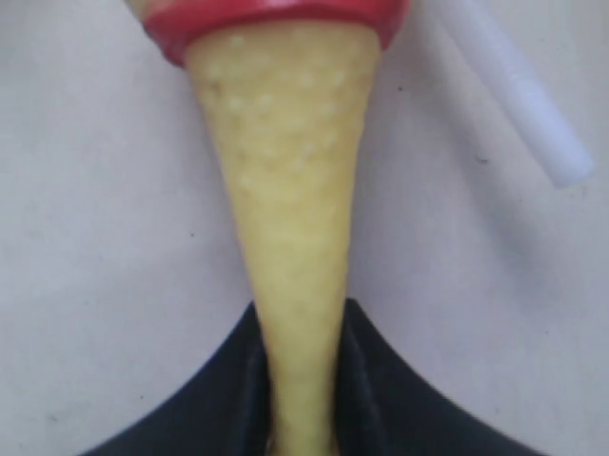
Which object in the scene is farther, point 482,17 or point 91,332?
point 482,17

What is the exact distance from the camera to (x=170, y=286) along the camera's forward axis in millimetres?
147

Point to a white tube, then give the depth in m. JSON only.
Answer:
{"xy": [514, 90], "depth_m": 0.164}

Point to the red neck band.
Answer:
[276, 8]

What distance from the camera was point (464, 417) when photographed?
0.068 m

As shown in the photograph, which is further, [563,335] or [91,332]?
[563,335]

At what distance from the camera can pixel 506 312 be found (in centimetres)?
16.3

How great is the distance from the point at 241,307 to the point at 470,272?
7.8cm

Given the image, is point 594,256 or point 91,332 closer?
point 91,332

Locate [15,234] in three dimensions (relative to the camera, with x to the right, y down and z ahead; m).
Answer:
(-0.086, 0.008, 0.141)

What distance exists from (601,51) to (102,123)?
0.173 m

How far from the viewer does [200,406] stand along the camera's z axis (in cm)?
7.2

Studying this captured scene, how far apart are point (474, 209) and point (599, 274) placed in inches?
2.04

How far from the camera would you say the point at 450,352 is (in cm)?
15.9

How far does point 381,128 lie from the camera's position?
0.517 feet

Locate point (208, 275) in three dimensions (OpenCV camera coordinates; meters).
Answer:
(-0.030, 0.021, 0.149)

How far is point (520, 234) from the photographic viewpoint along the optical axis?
164mm

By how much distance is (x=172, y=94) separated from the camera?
0.148 meters
